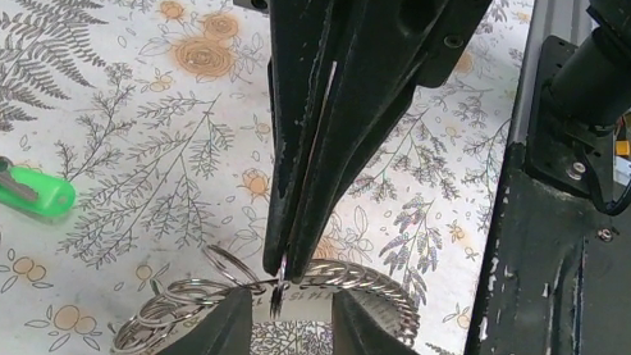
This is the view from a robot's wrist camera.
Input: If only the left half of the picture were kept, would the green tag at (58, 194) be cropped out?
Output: no
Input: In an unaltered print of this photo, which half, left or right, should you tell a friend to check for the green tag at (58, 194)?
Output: left
